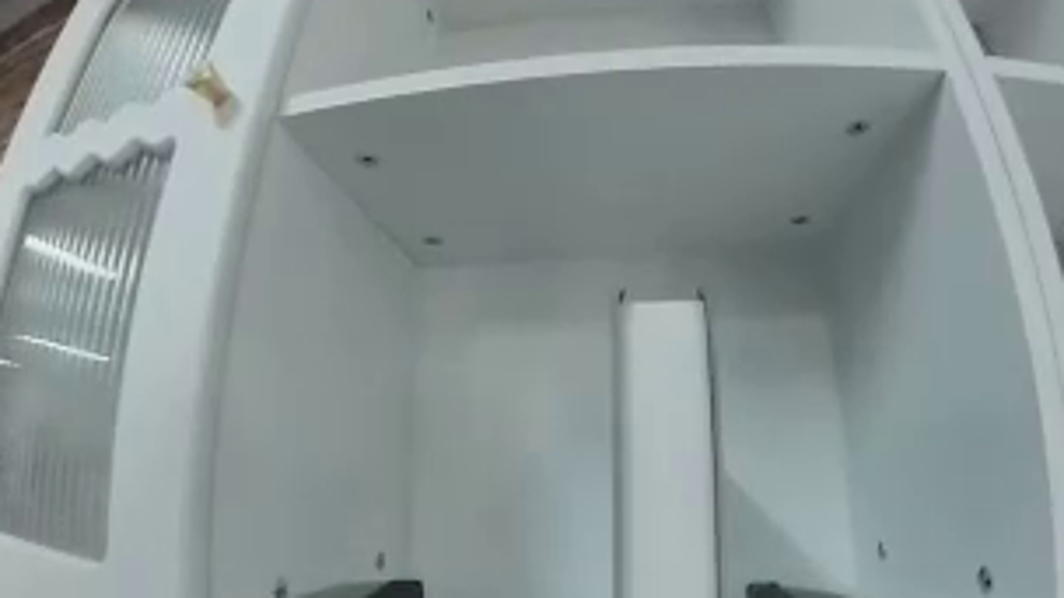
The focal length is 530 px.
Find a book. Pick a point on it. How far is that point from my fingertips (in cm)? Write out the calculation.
Where the fingertips would meet: at (534, 585), depth ≈ 10.7 cm
Book: at (663, 533), depth ≈ 15.9 cm
Forward = object depth - fingertip depth = 15.9 - 10.7 = 5.2 cm
Right of the fingertips ≈ 3.7 cm
Down from the fingertips ≈ 0.9 cm
Straight-line distance = √(forward² + right² + down²) = √(5.2² + 3.7² + 0.9²) = 6.4 cm
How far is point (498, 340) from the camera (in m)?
0.482
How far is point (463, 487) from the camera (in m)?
0.454
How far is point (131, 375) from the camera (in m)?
0.224
